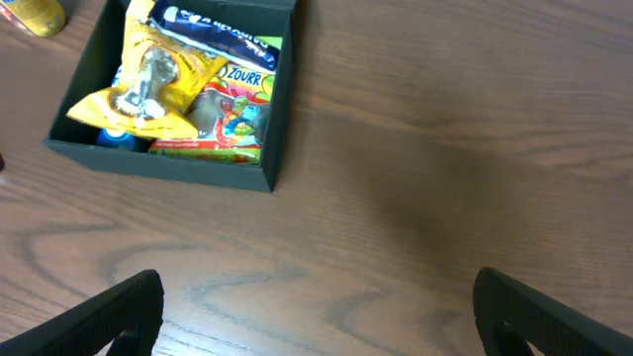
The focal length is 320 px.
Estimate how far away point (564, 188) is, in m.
0.357
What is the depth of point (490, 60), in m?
0.409
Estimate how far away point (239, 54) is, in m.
0.351
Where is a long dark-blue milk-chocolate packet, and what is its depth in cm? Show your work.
Pixel: (203, 33)
Edge pixels: (209, 50), (220, 23)
Size in the image = sqrt((220 - 209)^2 + (50 - 23)^2) = 29 px
Real size: about 3.1 cm
Depth = focal length * real size / size in the image = 320 * 3.1 / 29 = 34.2 cm
